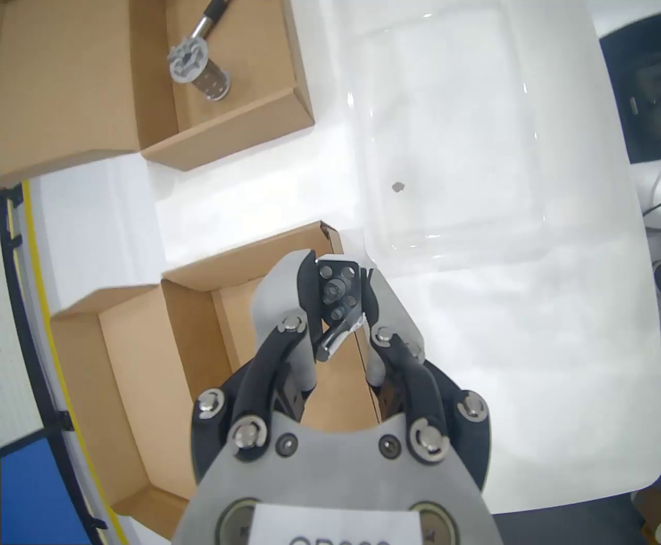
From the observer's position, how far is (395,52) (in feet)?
0.88

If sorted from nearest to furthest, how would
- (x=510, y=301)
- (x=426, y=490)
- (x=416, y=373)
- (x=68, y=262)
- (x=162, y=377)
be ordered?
(x=426, y=490), (x=416, y=373), (x=510, y=301), (x=162, y=377), (x=68, y=262)

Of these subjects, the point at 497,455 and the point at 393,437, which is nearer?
the point at 393,437

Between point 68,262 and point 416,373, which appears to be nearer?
point 416,373

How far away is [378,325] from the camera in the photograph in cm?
9.7

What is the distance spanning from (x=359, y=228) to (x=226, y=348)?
0.794 ft

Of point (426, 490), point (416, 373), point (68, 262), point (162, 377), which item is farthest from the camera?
point (68, 262)

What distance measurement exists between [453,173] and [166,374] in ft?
1.36

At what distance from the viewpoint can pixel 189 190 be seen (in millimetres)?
338

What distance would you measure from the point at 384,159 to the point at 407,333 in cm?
24.2

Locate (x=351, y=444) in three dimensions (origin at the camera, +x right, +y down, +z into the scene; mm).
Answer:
(8, 43, 61)

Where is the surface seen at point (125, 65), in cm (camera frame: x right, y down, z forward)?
(-23.9, -25.4, 27.4)

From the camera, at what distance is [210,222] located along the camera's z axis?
335 millimetres

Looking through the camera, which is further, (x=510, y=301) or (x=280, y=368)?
(x=510, y=301)

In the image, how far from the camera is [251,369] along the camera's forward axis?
3.09 inches

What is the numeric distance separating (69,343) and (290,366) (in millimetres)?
440

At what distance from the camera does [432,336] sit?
278 mm

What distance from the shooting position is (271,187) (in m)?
0.31

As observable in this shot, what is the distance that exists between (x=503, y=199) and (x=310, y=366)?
27.6 centimetres

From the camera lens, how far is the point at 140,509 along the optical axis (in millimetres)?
293

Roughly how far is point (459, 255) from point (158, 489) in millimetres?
509

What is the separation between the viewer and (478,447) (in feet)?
0.20

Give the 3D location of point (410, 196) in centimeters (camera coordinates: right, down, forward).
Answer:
(10.0, -8.7, 27.5)
